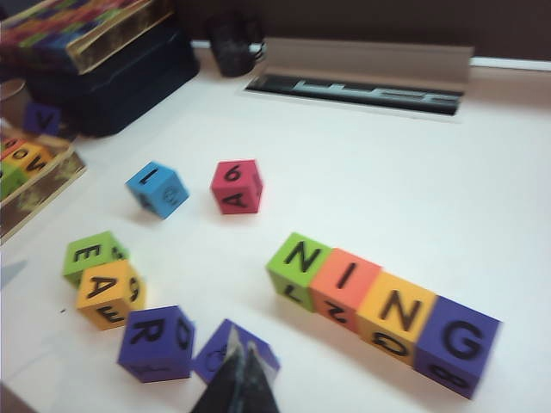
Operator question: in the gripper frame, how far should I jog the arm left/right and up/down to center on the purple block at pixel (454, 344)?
right: 14 cm, down: 17 cm
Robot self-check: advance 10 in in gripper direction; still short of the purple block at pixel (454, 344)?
no
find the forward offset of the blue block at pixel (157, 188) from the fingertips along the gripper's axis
38 cm
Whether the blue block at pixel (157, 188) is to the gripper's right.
no
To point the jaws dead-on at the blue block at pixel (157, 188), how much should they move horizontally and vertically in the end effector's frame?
left: 16 cm, down: 17 cm
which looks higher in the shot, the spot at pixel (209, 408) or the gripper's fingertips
the gripper's fingertips
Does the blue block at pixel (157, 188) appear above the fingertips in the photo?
yes
